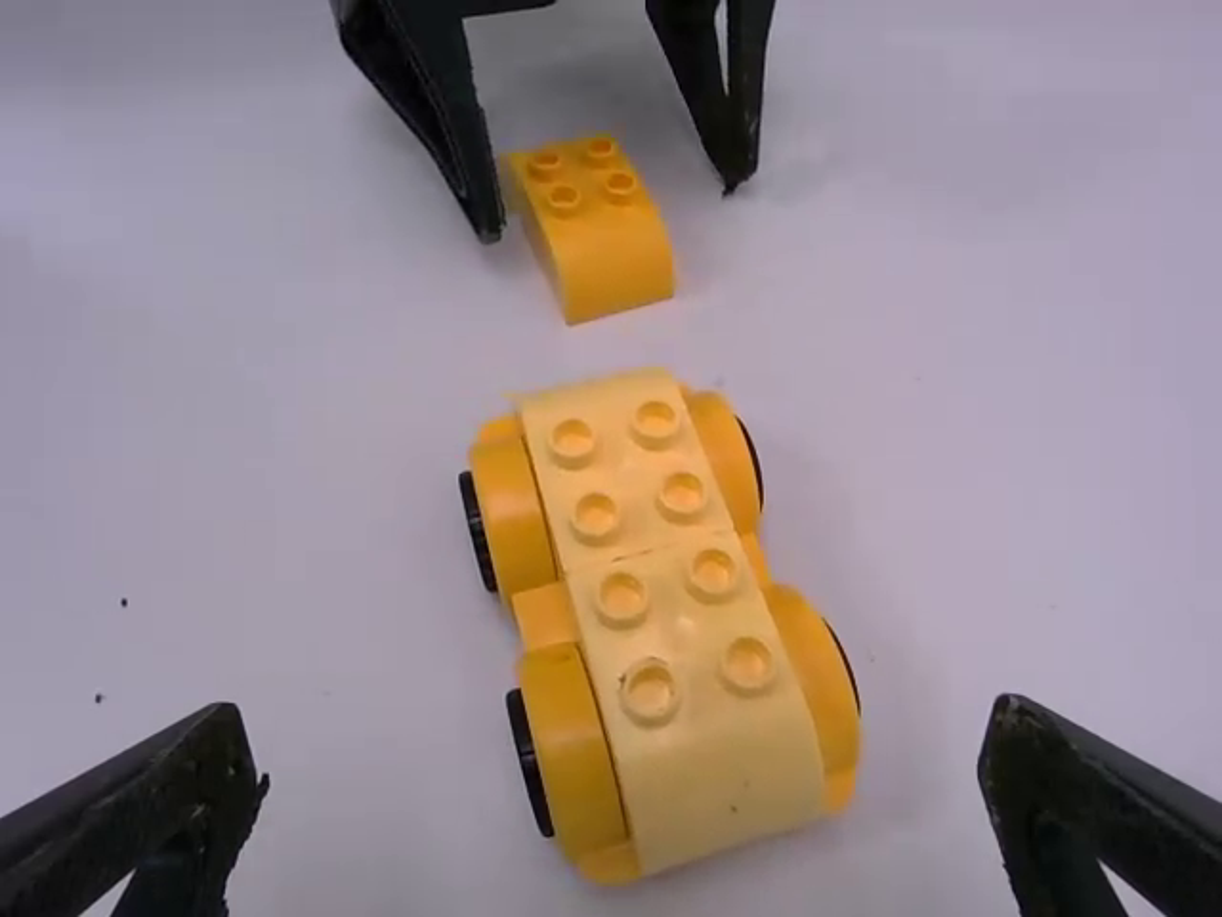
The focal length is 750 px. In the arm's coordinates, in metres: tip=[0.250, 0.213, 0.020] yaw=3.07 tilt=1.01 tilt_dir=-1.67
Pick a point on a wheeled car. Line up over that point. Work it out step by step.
Wheeled car: at (659, 633)
Going straight down, the gripper lands at: (613, 773)
Gap right in the picture ≈ 0.007 m
Gap up in the picture ≈ 0.022 m
Picture right, in the arm's axes = (cos(yaw), sin(yaw)) = (cos(3.07), sin(3.07)) = (-0.997, 0.072)
Picture up, in the arm's axes = (-sin(yaw), cos(yaw)) = (-0.072, -0.997)
Move = gap right × picture right + gap up × picture up = 0.007 × (-0.997, 0.072) + 0.022 × (-0.072, -0.997) = (-0.009, -0.021) m
Goal = tip + move = (0.250, 0.213) + (-0.009, -0.021) = (0.241, 0.192) m
Length of the move = √((-0.009)² + (-0.021)²) = 0.023 m
Lined up before moving (within 0.02 m)? 0.023 ≥ 0.02, so no
